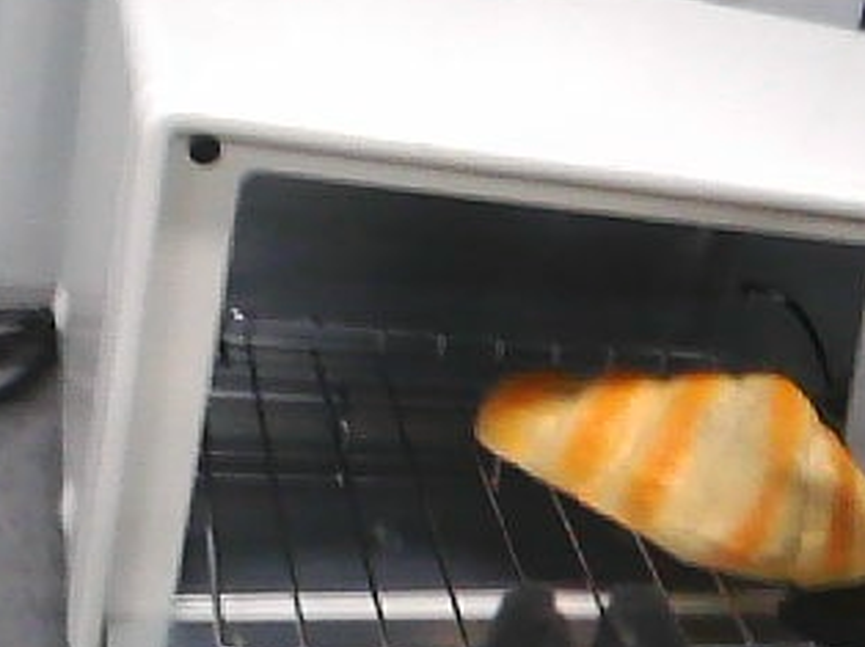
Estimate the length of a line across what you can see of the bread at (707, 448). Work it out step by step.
Real size ≈ 6.1 cm
Edge pixels: (689, 560), (720, 373)
Size in pixels = √((720 - 689)² + (560 - 373)²) = 190 px
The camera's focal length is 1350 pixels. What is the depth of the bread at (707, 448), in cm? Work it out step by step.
Depth = focal length · real size / size in pixels = 1350 · 6.1 / 190 = 43.3 cm
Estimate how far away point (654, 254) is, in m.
0.59
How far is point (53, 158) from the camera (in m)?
0.60
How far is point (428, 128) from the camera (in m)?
0.35
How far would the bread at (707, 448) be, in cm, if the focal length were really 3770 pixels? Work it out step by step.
Depth = focal length · real size / size in pixels = 3770 · 6.1 / 190 = 121.0 cm
